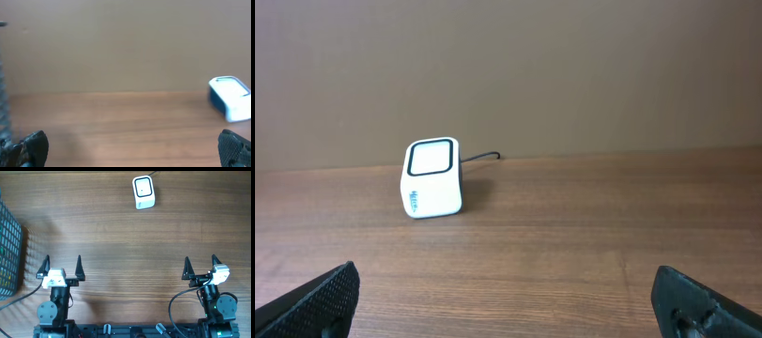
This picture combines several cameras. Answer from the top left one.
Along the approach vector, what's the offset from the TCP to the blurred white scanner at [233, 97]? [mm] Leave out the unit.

311

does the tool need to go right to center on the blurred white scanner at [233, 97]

Yes

